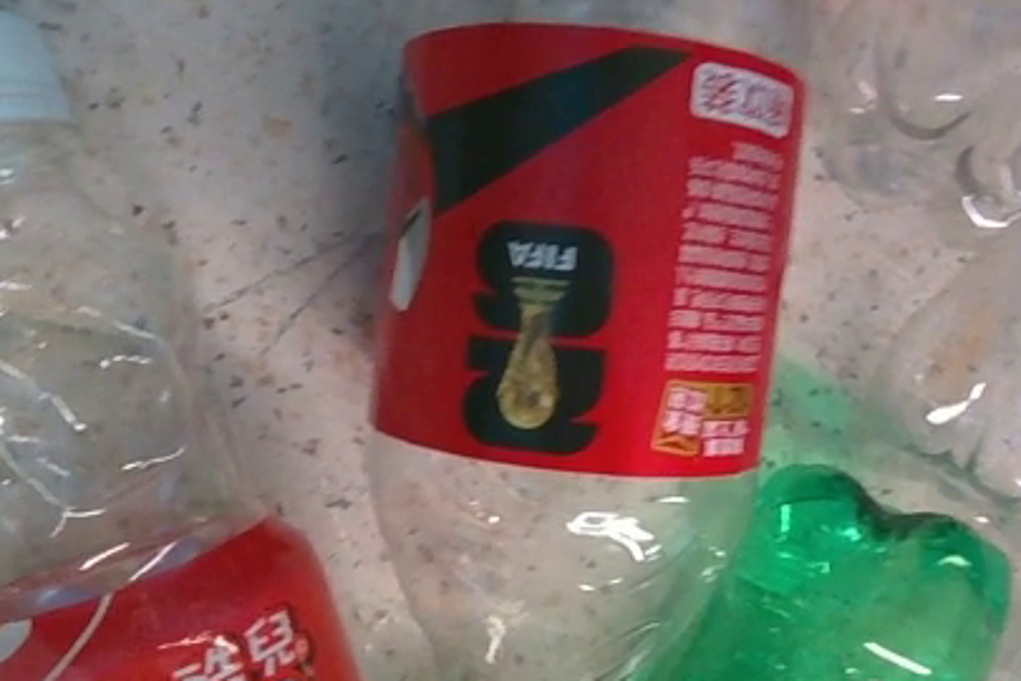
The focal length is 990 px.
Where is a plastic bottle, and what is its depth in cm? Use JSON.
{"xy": [601, 107], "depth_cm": 13.8}
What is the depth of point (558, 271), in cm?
14.2
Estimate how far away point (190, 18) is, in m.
0.17
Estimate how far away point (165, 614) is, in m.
0.13
